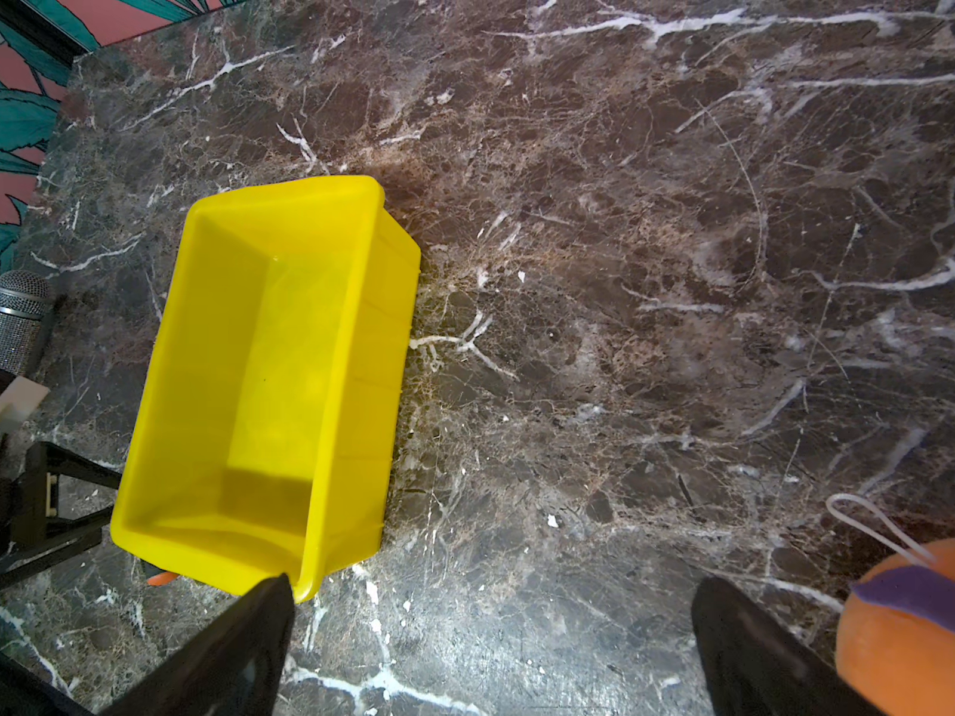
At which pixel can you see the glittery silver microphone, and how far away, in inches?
(x=14, y=321), 18 inches
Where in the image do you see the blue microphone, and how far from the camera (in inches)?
Not visible
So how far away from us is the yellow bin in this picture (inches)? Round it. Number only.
9
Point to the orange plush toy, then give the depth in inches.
(x=944, y=651), 5 inches
